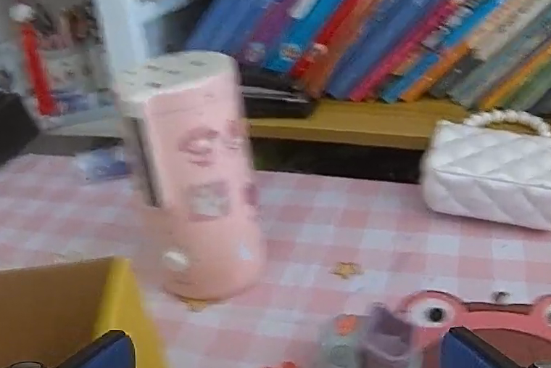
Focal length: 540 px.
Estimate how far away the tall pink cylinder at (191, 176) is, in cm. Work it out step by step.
Actual size ≈ 7.8 cm
Endpoints: (140, 185), (253, 167)
Size in the image = √((253 - 140)² + (185 - 167)²) = 114 px
Distance from the camera = focal length · actual size / size in the image = 540 · 7.8 / 114 = 36.9 cm
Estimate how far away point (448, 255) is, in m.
0.407
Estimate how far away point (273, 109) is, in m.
0.558
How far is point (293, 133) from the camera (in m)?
0.544
